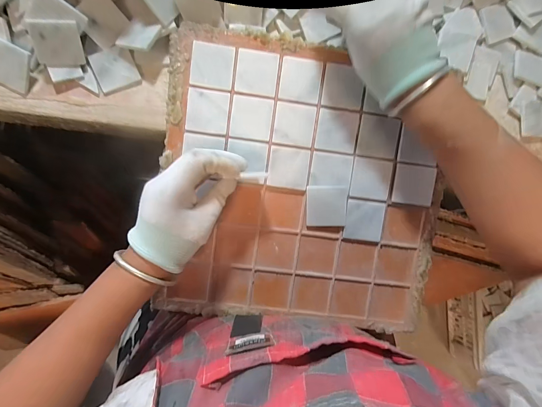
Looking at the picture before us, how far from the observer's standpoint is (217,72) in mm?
351

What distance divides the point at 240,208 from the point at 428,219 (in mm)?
236

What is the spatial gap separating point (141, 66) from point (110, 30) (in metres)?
0.051

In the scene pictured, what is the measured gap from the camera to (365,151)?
369 millimetres

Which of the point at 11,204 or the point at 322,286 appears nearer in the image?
the point at 322,286

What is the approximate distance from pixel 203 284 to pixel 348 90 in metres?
0.294

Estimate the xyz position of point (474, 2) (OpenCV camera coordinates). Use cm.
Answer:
(28.2, -27.9, 42.2)

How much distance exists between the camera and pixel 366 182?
0.373 meters

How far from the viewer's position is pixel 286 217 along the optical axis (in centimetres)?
37.5

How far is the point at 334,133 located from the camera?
14.32 inches

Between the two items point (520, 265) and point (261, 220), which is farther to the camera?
point (261, 220)

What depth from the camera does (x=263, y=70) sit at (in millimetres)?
353

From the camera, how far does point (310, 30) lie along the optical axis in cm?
41.1

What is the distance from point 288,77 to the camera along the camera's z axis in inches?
14.05

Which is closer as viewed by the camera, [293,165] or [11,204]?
[293,165]

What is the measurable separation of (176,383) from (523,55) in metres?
0.577

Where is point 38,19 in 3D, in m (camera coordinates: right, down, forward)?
(-0.251, -0.199, 0.328)

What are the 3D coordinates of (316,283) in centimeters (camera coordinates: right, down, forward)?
(5.8, 10.2, 38.7)

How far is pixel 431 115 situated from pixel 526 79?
0.862ft

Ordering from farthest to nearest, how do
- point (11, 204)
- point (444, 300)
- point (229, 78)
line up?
1. point (444, 300)
2. point (11, 204)
3. point (229, 78)

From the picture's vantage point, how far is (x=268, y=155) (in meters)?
0.363

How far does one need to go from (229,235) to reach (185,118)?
0.147 meters

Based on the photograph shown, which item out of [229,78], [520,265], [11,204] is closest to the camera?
[520,265]
